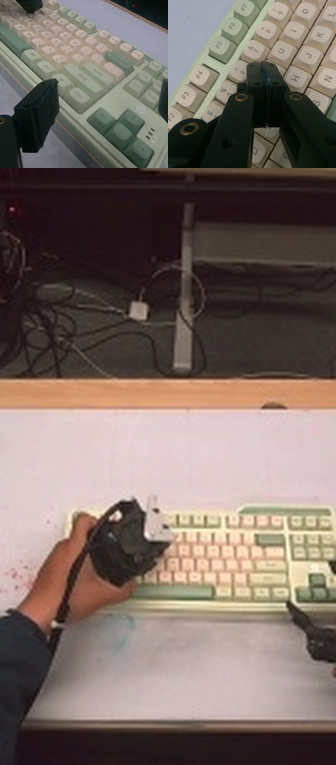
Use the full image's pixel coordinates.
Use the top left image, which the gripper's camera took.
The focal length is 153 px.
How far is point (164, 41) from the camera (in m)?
0.35
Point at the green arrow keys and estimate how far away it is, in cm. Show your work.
Position in the image: (120, 130)
Opposite edges: (111, 128), (128, 143)
Span in pixels = sqrt((128 - 111)^2 + (143 - 128)^2) = 23 px
True span: about 1.7 cm
Distance = focal length * true span / span in pixels = 153 * 1.7 / 23 = 11.3 cm
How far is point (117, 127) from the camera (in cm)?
12.3
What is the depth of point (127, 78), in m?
0.17
